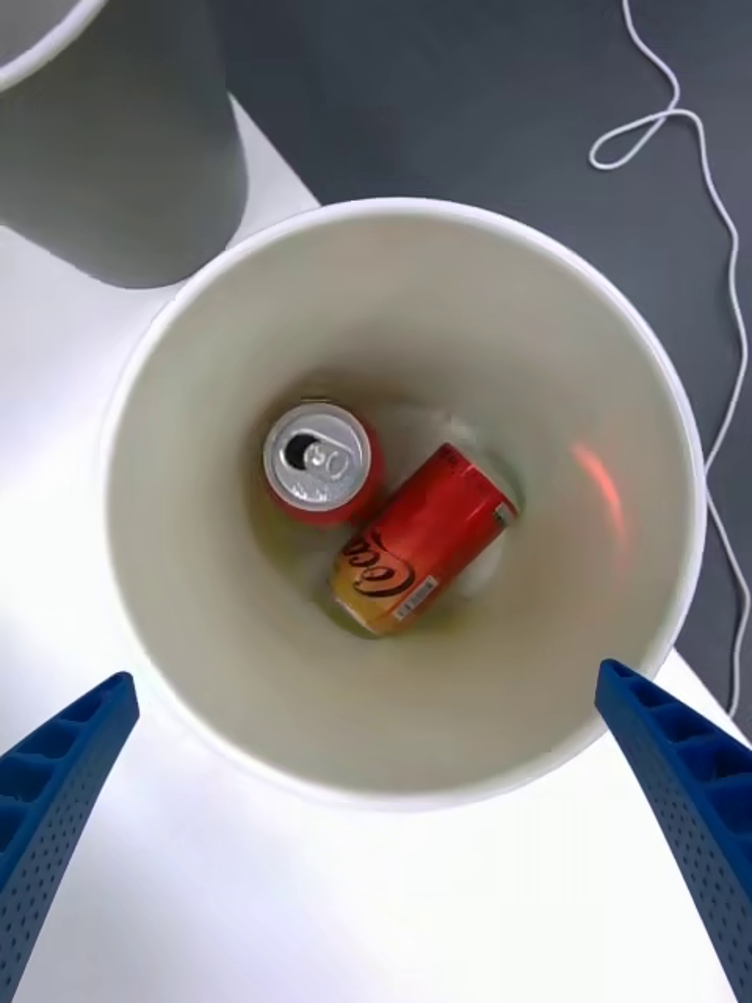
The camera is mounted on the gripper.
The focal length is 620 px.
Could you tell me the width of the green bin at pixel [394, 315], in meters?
0.203 m
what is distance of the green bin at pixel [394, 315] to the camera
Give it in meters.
0.278 m
